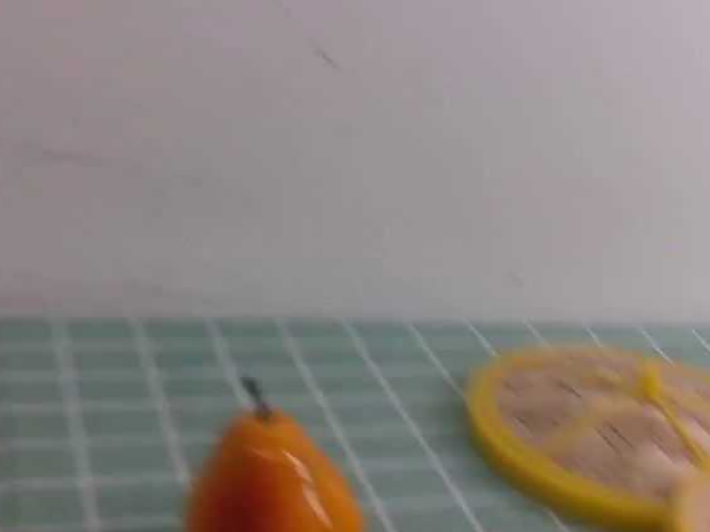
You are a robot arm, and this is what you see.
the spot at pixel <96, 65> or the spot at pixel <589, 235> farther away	the spot at pixel <589, 235>
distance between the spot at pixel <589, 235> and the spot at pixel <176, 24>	34.8 centimeters
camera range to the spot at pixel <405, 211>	84.2 centimeters
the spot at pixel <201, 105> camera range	78.1 centimeters
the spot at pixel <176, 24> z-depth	75.8 centimeters
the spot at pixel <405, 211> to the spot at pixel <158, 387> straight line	22.9 centimeters
